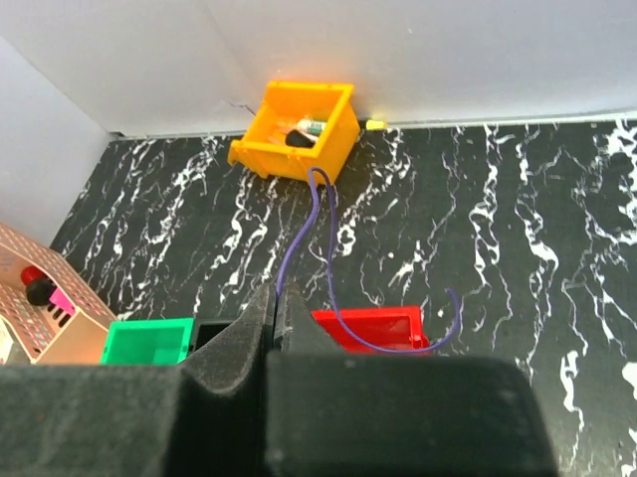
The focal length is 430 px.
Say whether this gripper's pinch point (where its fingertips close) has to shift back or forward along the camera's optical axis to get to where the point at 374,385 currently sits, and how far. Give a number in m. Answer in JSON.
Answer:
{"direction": "back", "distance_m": 0.116}

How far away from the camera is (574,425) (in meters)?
0.368

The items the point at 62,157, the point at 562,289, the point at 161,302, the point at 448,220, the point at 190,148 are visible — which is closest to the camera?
the point at 562,289

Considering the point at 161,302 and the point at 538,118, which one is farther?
the point at 161,302

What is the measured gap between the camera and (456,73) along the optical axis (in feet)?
1.741

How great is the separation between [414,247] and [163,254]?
1.223ft

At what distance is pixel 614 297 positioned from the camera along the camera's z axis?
406 mm

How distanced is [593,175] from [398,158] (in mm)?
220

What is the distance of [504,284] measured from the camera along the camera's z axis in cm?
44.8

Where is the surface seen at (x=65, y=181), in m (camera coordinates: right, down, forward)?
(-0.489, -0.110, 0.808)

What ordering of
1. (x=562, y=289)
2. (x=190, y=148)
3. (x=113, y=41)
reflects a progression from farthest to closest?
(x=190, y=148) → (x=113, y=41) → (x=562, y=289)

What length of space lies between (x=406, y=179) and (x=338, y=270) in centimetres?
14.7

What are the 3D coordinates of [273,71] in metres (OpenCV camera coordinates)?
(-0.065, -0.239, 0.616)

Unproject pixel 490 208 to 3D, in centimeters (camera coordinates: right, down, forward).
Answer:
(19.3, -3.4, 49.5)

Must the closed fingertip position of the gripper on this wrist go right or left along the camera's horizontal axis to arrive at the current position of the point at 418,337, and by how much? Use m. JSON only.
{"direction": "right", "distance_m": 0.099}

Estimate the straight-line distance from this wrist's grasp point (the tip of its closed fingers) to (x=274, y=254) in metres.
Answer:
0.424

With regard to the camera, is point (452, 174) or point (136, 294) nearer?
point (452, 174)

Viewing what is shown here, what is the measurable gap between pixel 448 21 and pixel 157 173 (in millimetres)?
518

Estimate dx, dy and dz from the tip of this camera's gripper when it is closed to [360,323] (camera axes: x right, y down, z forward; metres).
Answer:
(0.053, 0.061, 0.260)

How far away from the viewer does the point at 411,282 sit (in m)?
0.483

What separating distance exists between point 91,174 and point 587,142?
0.823 meters

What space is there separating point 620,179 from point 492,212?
0.422ft

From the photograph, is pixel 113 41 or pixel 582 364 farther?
pixel 113 41

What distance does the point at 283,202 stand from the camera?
61.0 centimetres

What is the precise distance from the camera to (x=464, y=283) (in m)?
0.462

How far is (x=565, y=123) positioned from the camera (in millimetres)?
514

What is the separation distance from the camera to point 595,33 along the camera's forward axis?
1.465ft
